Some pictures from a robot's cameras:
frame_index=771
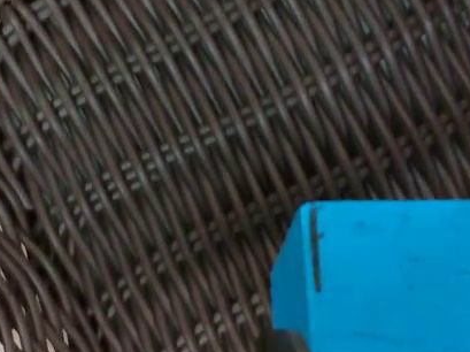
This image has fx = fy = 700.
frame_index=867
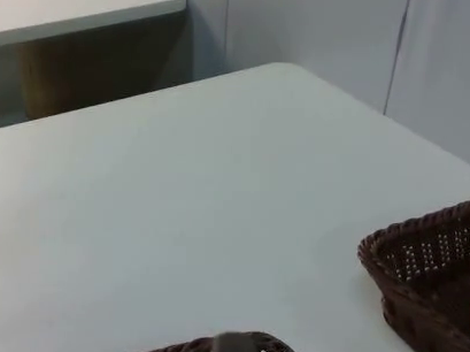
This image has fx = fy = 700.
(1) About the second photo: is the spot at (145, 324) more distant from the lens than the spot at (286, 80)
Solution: no
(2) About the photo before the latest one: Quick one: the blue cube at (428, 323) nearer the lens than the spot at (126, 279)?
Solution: yes
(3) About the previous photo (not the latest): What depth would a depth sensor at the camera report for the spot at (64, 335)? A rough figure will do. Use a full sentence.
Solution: The spot at (64, 335) lies at roughly 177 mm from the camera.
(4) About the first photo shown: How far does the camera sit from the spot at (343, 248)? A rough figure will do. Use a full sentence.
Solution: From the lens, the spot at (343, 248) is about 113 mm away.
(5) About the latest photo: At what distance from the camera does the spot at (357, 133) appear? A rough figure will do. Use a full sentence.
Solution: Relative to the camera, the spot at (357, 133) sits at a depth of 945 mm.
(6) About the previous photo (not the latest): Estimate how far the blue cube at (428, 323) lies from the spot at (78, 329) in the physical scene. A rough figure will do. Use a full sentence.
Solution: The spot at (78, 329) and the blue cube at (428, 323) sit about 101 mm from each other.
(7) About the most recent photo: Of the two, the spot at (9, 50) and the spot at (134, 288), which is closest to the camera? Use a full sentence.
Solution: Of the spot at (9, 50) and the spot at (134, 288), nearest the camera position is the spot at (134, 288).
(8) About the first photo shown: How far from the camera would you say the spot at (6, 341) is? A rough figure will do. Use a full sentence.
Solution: The camera sees the spot at (6, 341) at a depth of 161 mm.
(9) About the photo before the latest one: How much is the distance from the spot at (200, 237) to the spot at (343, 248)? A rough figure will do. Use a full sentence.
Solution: Taking depth into account, the spot at (200, 237) and the spot at (343, 248) are 72 mm apart.
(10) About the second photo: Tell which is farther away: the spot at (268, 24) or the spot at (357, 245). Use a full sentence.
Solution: Given the spot at (268, 24) and the spot at (357, 245), the farther one from the lens is the spot at (268, 24).
